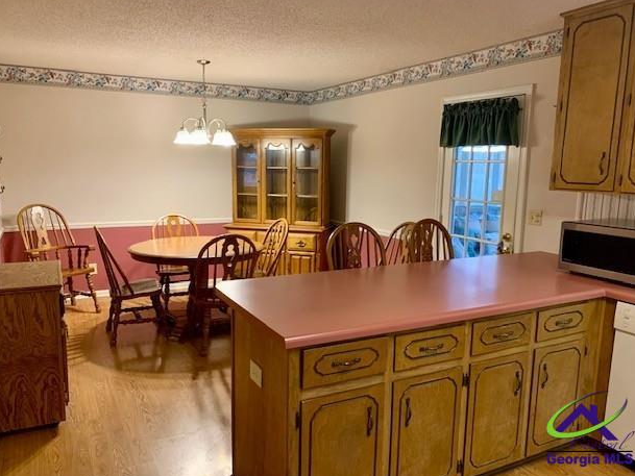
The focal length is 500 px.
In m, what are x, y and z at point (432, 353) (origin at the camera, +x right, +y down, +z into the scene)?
(0.44, 0.44, 1.92)

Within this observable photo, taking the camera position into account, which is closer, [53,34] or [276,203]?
[53,34]

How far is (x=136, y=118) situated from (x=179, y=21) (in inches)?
95.1

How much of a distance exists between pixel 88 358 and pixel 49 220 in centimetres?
197

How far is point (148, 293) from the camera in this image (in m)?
3.84

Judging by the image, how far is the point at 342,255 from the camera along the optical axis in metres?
3.01

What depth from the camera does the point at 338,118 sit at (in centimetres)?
550

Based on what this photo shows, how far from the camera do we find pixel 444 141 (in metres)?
3.96

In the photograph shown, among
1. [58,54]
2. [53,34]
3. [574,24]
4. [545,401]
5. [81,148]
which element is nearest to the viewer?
[545,401]

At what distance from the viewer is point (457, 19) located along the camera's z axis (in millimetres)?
2901

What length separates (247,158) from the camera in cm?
555

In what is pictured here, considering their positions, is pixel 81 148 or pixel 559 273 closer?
pixel 559 273

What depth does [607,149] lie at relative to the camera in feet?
8.68

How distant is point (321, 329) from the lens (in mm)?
1682

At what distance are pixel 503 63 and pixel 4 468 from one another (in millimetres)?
3753

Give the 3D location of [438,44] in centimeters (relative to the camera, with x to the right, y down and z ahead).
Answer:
(84, -135, 351)

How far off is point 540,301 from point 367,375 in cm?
89

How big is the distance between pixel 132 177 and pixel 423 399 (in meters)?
4.21

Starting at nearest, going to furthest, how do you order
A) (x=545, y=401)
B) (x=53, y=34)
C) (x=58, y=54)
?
(x=545, y=401), (x=53, y=34), (x=58, y=54)

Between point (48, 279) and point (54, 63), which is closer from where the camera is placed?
point (48, 279)

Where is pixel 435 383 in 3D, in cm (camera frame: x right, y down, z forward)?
(46, 57, 196)

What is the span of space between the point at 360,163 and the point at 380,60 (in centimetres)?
128

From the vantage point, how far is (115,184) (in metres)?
5.15
